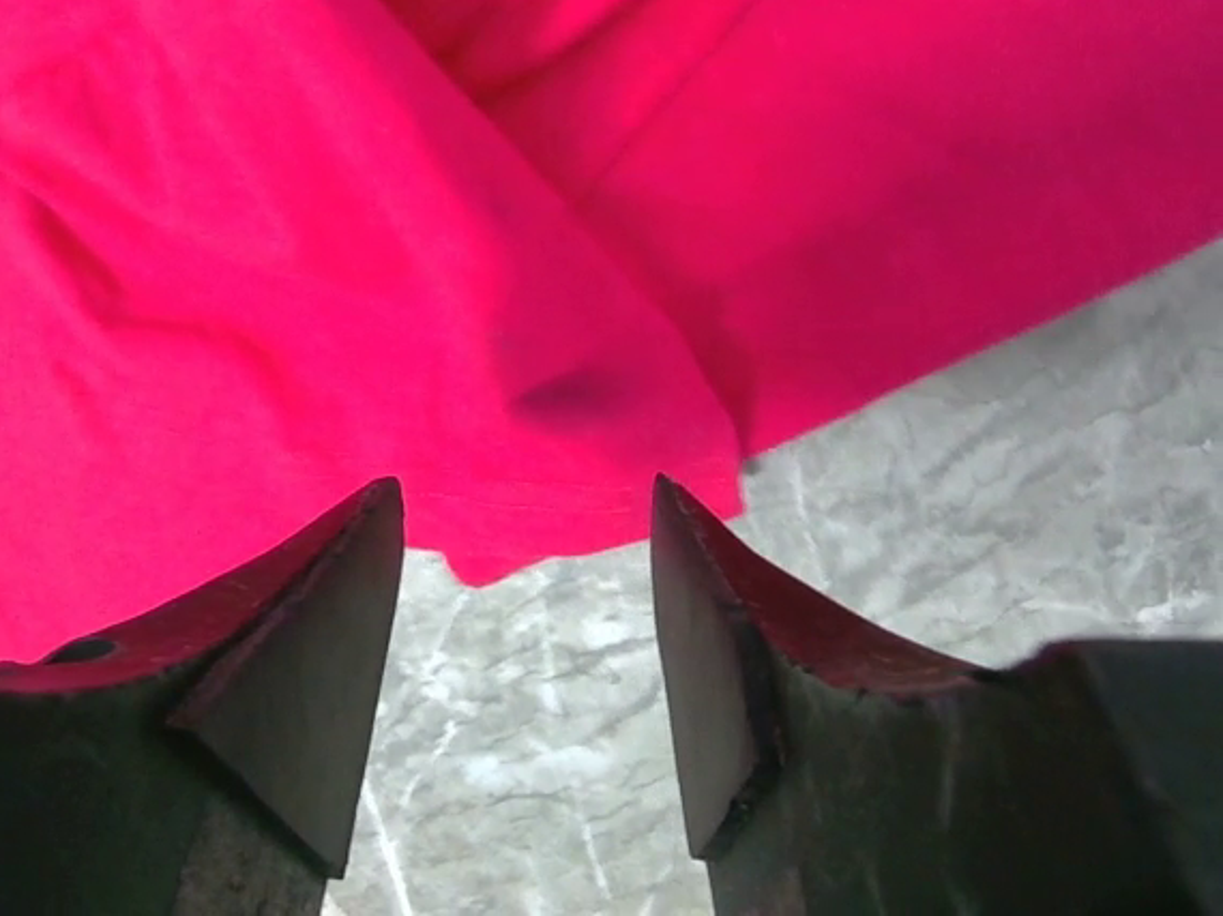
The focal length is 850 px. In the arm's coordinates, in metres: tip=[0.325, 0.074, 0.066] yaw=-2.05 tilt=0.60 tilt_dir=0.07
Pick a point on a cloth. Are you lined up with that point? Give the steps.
Cloth: pixel (520, 198)
Spot straight below the gripper: (581, 431)
Gap right in the picture ≈ -0.009 m
Gap up in the picture ≈ 0.050 m
Picture right, in the arm's axes = (cos(yaw), sin(yaw)) = (cos(-2.05), sin(-2.05)) = (-0.461, -0.887)
Picture up, in the arm's axes = (-sin(yaw), cos(yaw)) = (0.887, -0.461)
Move = gap right × picture right + gap up × picture up = -0.009 × (-0.461, -0.887) + 0.050 × (0.887, -0.461) = (0.048, -0.015) m
Target = tip + move = (0.325, 0.074) + (0.048, -0.015) = (0.373, 0.059) m
Distance to move = √(0.048² + (-0.015)²) = 0.050 m
Lined up (within 0.02 m)? 0.050 ≥ 0.02, so no
